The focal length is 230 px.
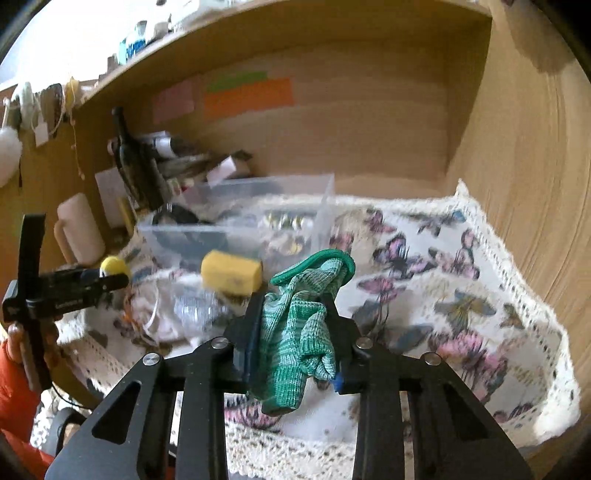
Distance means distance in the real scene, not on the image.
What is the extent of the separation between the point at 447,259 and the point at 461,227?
8.6 centimetres

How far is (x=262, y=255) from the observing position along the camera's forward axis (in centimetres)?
23.8

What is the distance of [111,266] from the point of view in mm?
221

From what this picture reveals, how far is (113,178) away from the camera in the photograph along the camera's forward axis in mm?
403

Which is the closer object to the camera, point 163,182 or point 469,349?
point 469,349

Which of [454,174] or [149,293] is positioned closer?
[149,293]

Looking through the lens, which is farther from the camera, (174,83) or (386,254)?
(174,83)

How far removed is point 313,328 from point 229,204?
14.85 inches

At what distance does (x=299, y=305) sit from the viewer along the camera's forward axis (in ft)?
0.313

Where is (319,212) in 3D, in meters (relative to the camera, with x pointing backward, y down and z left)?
(-0.229, -0.033, -0.030)

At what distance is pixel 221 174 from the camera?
43.7 cm

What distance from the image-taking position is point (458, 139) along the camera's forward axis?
292 mm

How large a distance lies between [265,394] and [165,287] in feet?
0.575

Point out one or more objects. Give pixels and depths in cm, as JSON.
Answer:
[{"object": "green sock", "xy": [298, 332], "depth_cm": 8.7}]

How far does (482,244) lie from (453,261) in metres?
0.069

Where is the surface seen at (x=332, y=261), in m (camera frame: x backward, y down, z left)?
(-0.130, 0.009, -0.024)

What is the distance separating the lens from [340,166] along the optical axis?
1.460 feet

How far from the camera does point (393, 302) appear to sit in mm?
198
